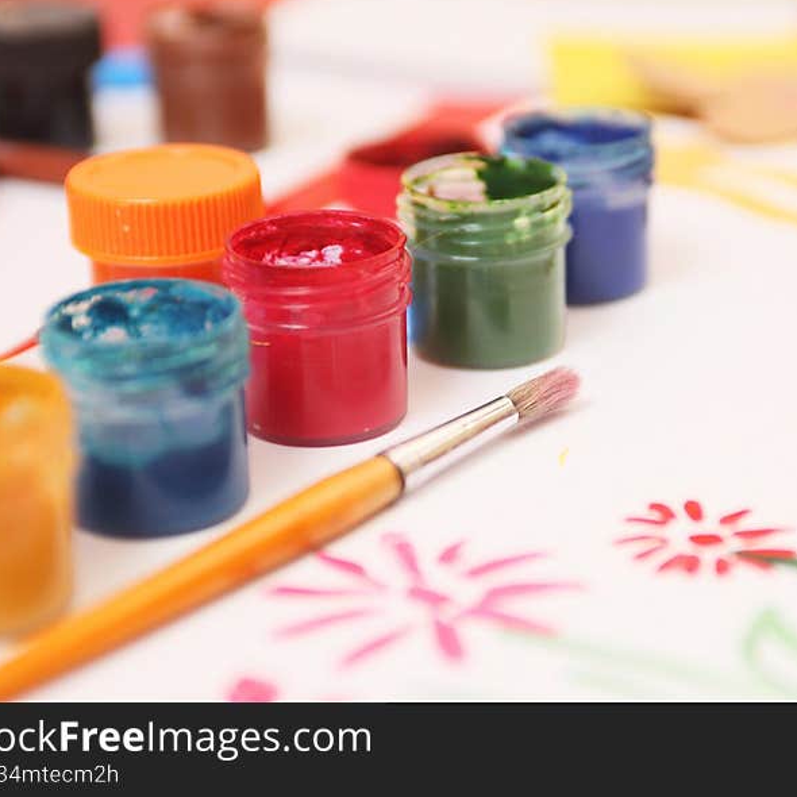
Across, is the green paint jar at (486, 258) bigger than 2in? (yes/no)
No
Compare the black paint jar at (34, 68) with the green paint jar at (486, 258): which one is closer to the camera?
green paint jar
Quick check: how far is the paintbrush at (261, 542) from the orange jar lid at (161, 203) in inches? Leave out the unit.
3
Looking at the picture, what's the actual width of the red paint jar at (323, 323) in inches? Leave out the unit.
1
